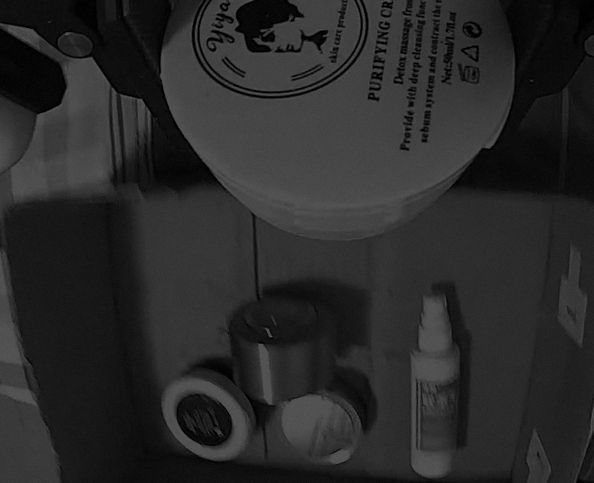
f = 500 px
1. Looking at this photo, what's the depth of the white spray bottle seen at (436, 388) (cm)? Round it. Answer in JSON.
{"estimate_cm": 30}
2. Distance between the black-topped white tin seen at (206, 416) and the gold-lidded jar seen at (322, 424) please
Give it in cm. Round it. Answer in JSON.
{"estimate_cm": 9}
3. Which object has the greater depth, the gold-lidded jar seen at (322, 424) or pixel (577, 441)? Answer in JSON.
{"estimate": "gold-lidded jar seen at (322, 424)"}
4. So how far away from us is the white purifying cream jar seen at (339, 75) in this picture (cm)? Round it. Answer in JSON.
{"estimate_cm": 8}
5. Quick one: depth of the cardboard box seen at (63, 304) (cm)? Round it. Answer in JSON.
{"estimate_cm": 32}
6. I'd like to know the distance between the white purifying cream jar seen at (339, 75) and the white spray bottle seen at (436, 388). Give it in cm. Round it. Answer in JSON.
{"estimate_cm": 27}
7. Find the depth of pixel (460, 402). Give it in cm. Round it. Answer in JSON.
{"estimate_cm": 34}
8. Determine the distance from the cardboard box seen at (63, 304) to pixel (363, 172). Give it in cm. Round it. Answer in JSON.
{"estimate_cm": 30}
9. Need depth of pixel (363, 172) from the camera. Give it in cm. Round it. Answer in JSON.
{"estimate_cm": 8}
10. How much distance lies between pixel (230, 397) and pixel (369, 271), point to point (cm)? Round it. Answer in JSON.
{"estimate_cm": 13}
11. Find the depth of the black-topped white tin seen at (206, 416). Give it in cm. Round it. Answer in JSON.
{"estimate_cm": 35}
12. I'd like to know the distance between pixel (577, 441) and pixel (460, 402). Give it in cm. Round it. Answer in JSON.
{"estimate_cm": 12}
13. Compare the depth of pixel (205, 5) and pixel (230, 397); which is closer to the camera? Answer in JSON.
{"estimate": "pixel (205, 5)"}
